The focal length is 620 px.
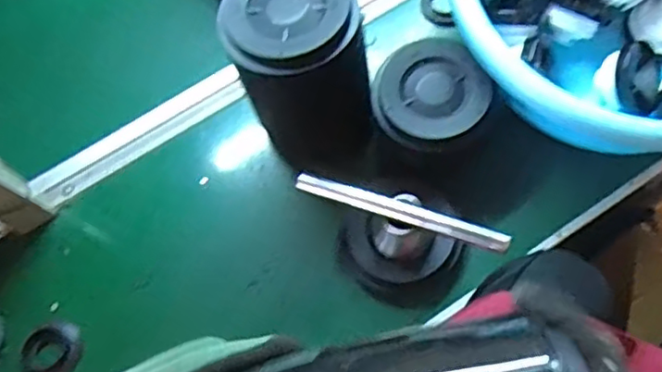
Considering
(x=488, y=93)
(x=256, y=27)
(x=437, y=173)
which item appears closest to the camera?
(x=256, y=27)

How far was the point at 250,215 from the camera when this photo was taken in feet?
2.04

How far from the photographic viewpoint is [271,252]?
0.61m

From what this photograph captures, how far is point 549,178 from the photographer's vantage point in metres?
0.61

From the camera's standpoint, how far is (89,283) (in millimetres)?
596

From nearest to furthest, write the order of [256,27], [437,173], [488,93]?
[256,27] → [488,93] → [437,173]

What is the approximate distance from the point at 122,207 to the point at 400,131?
278 mm

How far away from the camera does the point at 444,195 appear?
0.64 meters

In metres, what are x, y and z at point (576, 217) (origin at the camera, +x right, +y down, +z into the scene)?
(0.243, 0.032, 0.599)

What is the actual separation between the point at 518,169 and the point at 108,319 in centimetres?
41.9

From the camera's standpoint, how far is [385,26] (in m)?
0.67

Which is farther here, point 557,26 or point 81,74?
point 81,74

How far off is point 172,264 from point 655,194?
0.50 metres

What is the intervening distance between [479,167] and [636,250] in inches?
7.16

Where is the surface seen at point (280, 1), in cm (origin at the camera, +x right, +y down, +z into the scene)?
(-4.1, -15.0, 51.3)

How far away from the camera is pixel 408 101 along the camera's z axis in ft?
1.87

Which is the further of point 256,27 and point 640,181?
point 640,181

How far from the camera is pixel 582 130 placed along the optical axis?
566 millimetres

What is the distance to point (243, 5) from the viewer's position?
50.6 centimetres

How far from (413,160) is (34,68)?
396 millimetres

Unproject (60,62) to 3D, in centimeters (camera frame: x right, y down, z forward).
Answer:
(-28.0, -12.9, 67.6)

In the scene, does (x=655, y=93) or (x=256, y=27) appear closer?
(x=256, y=27)

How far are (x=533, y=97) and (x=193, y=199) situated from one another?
0.34 metres
